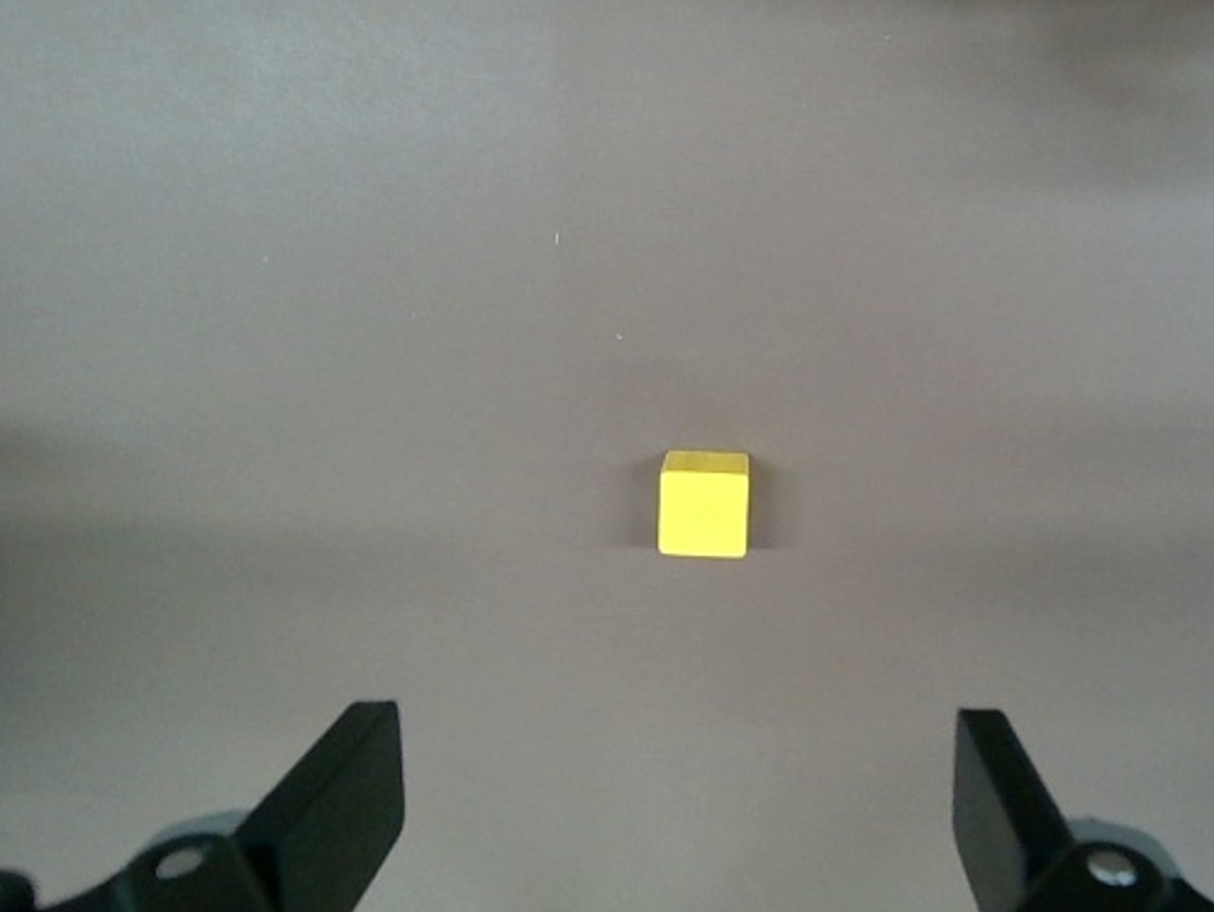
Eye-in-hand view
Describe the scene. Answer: A small yellow block sits alone on a plain grey surface. Two dark gripper fingers reach in from the bottom corners, spread wide apart. Soft shadows fall across the surface.
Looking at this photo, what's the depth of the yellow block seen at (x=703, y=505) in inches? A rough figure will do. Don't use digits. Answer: twenty-one inches
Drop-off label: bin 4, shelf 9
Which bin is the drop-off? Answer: Bin 4
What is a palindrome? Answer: A palindrome is a word or phrase that reads the same forwards and backwards, such as "level".
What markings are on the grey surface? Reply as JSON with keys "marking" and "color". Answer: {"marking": "a few tiny specks", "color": "white"}
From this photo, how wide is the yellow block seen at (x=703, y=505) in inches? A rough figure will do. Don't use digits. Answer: two inches
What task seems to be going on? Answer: Probably picking up the block
